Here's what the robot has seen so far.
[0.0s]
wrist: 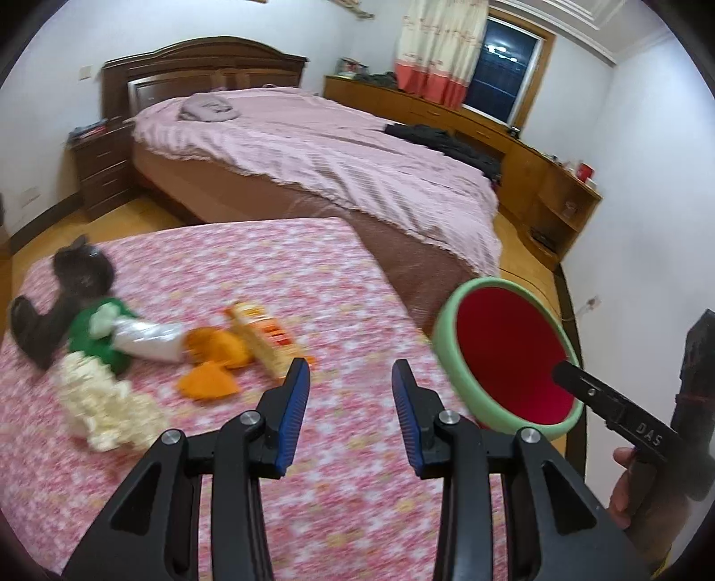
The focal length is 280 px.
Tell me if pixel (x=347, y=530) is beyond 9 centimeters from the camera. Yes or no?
Yes

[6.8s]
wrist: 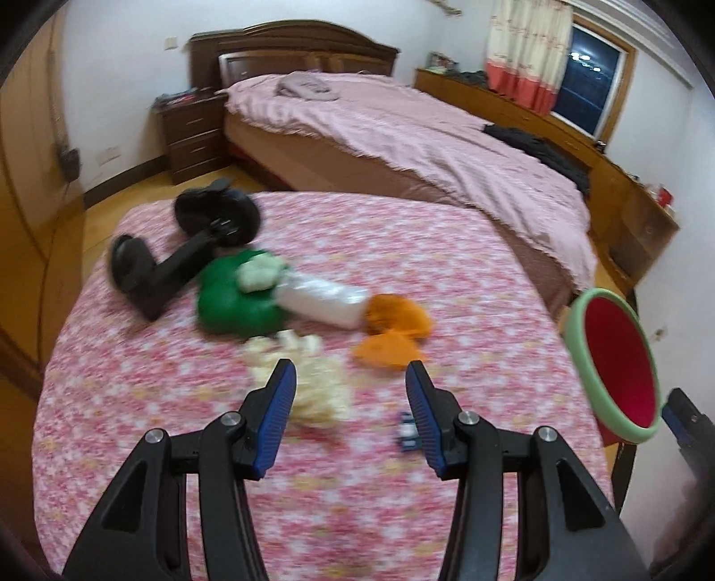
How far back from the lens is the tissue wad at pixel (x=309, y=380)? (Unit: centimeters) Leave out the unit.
16.5

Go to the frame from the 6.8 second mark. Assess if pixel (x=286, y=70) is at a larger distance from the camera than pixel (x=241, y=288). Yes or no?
Yes

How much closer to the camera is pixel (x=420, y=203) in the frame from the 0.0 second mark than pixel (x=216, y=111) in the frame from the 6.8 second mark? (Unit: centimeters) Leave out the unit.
50.2

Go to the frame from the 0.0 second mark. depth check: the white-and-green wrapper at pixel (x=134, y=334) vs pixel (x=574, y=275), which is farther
pixel (x=574, y=275)

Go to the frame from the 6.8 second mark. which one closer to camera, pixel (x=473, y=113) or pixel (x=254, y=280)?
pixel (x=254, y=280)

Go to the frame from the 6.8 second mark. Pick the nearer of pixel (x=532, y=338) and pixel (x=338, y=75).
pixel (x=532, y=338)

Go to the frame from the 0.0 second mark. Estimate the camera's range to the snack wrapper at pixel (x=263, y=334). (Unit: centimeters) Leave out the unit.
22.0

